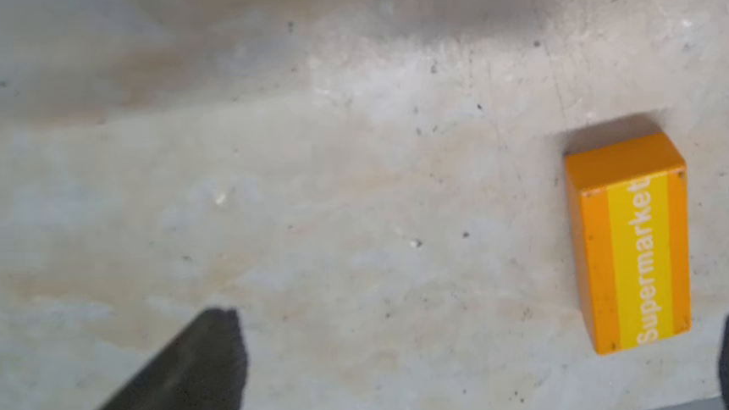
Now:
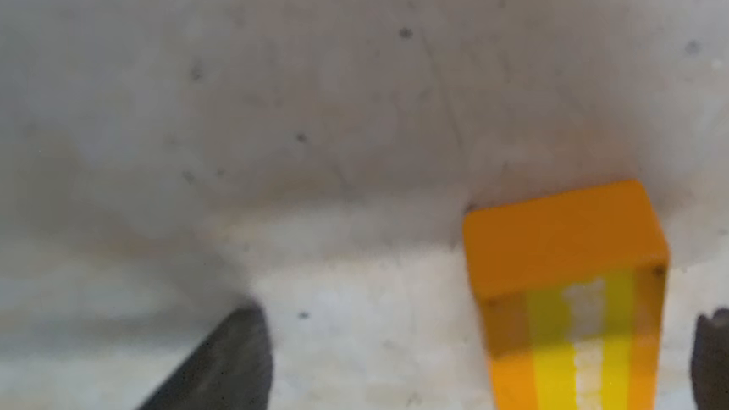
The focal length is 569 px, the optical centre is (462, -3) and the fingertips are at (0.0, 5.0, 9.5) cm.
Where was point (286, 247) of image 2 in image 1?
[462, 182]
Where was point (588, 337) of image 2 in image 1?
[644, 227]
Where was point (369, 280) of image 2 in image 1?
[506, 207]
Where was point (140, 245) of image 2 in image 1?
[385, 178]
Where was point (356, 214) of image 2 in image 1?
[503, 158]
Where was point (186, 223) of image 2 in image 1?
[412, 163]
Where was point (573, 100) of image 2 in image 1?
[624, 81]
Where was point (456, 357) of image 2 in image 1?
[556, 276]
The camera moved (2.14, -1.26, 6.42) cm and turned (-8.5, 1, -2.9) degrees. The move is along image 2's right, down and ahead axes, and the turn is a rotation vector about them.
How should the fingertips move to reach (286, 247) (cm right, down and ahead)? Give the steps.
In image 1: (462, 182)
Lens distortion: small
With the camera's turn undone = (462, 182) rotated by (8.5, -1, 2.9) degrees = (445, 92)
Parallax in x = 445 - 286 = 159 px
Pixels from centre = 445 - 462 = -17 px
Depth = (focal length * move right - pixels from centre * move ahead) / parallax = (569 * 2.14 - (-17) * 6.42) / 159 = (1217.66 - (-109.14)) / 159 = 1326.8 / 159 = 8.3 cm
Right of the camera ≈ -2.6 cm
Down from the camera ≈ 3.4 cm
Offset = (right, down, depth) - fingertips = (-2.6, 3.4, 8.3) - (0.0, 5.0, 9.5) = (-2.6, -1.6, -1.2) cm
Between the fingers? no
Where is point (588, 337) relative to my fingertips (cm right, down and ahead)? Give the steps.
In image 1: (644, 227)
Lens distortion: small
With the camera's turn undone = (644, 227) rotated by (8.5, -1, 2.9) degrees = (616, 141)
Parallax in y = 141 - 337 = -196 px
Pixels from centre = 141 - (-3) = 144 px
Depth = (focal length * move down - pixels from centre * move ahead) / parallax = (569 * (-1.26) - 144 * 6.42) / (-196) = (-716.94 - 924.48) / (-196) = -1641.42 / (-196) = 8.4 cm
Right of the camera ≈ 1.8 cm
Down from the camera ≈ 4.7 cm
Offset = (right, down, depth) - fingertips = (1.8, 4.7, 8.4) - (0.0, 5.0, 9.5) = (1.8, -0.3, -1.1) cm
Between the fingers? yes
